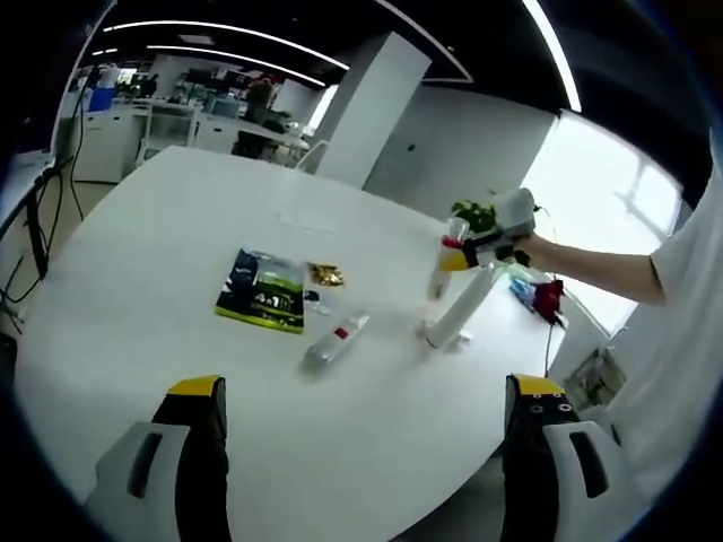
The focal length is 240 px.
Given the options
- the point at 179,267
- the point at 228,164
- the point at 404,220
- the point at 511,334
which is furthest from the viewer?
the point at 404,220

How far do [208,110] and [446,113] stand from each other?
3363 mm

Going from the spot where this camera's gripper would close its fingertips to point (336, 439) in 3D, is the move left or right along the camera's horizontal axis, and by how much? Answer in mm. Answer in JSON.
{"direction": "left", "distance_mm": 28}

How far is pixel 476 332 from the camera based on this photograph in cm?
50.4

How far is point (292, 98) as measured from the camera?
179.42 inches

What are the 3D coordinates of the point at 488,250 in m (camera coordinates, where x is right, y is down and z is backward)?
(0.200, -0.034, -0.357)

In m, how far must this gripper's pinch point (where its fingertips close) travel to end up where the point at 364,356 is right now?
0.194

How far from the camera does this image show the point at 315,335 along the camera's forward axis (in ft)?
0.979

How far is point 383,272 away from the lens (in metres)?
0.542

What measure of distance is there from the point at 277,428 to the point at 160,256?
0.938ft

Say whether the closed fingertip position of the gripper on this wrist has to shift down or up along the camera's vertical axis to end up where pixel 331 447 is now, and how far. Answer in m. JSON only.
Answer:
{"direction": "down", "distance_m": 0.119}

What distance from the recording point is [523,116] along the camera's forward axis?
193.7cm

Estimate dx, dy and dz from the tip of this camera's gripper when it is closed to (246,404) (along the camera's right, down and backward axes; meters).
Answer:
(-0.111, 0.076, -0.055)

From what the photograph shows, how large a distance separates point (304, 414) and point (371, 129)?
3.069 m

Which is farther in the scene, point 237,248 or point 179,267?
point 237,248

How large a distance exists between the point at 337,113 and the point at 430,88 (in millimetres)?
1849

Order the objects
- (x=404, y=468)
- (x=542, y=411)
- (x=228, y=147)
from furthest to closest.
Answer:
1. (x=228, y=147)
2. (x=404, y=468)
3. (x=542, y=411)

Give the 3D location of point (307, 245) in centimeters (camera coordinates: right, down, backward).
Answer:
(-12.2, -5.2, -48.4)

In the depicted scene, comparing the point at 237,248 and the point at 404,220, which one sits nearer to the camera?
the point at 237,248

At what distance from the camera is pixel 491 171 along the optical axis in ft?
7.625

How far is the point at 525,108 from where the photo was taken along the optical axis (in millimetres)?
1895

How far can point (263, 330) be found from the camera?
0.866 feet

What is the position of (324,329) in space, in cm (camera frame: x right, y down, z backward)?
(-5.7, 8.0, -31.6)

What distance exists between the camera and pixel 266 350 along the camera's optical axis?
9.55 inches

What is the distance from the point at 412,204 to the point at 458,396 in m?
3.131

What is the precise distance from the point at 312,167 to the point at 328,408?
9.655 feet
